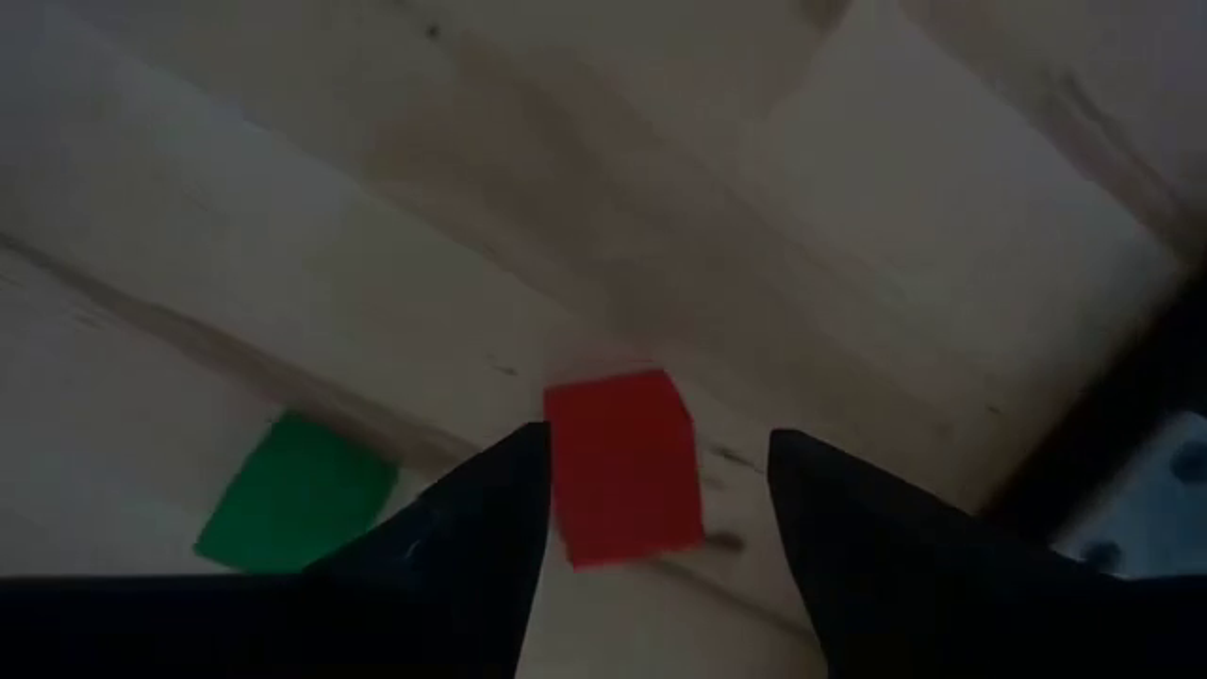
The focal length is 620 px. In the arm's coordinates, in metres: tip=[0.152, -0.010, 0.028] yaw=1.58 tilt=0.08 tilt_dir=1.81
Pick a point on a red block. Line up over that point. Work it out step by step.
Red block: pixel (627, 483)
Spot straight below the gripper: (642, 369)
Error right in the picture ≈ -0.006 m
Error up in the picture ≈ -0.016 m
Picture right, in the arm's axes = (cos(yaw), sin(yaw)) = (cos(1.58), sin(1.58)) = (-0.009, 1.000)
Picture up, in the arm's axes = (-sin(yaw), cos(yaw)) = (-1.000, -0.009)
Move = error right × picture right + error up × picture up = -0.006 × (-0.009, 1.000) + (-0.016) × (-1.000, -0.009) = (0.016, -0.006) m
Target = tip + move = (0.152, -0.010) + (0.016, -0.006) = (0.168, -0.016) m
Length of the move = √(0.016² + (-0.006)²) = 0.017 m
Lined up before moving (within 0.02 m)? 0.017 < 0.02, so yes
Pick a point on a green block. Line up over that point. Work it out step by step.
Green block: pixel (308, 491)
Spot straight below the gripper: (642, 369)
Error right in the picture ≈ -0.075 m
Error up in the picture ≈ -0.023 m
Picture right, in the arm's axes = (cos(yaw), sin(yaw)) = (cos(1.58), sin(1.58)) = (-0.009, 1.000)
Picture up, in the arm's axes = (-sin(yaw), cos(yaw)) = (-1.000, -0.009)
Move = error right × picture right + error up × picture up = -0.075 × (-0.009, 1.000) + (-0.023) × (-1.000, -0.009) = (0.024, -0.075) m
Target = tip + move = (0.152, -0.010) + (0.024, -0.075) = (0.176, -0.085) m
Length of the move = √(0.024² + (-0.075)²) = 0.079 m
Lined up before moving (within 0.02 m)? 0.079 ≥ 0.02, so no
